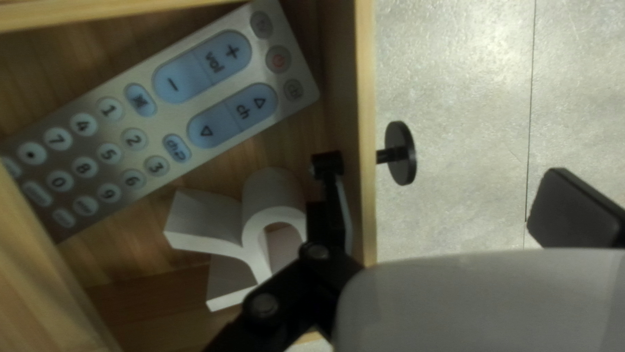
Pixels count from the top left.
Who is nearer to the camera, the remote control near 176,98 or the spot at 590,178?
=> The remote control near 176,98
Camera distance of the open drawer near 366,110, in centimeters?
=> 12.0 centimeters
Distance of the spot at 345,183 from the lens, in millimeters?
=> 159 millimeters
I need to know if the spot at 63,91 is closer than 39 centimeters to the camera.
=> Yes
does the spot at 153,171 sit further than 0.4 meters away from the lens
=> No
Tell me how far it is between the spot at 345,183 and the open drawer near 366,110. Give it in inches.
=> 1.8 inches
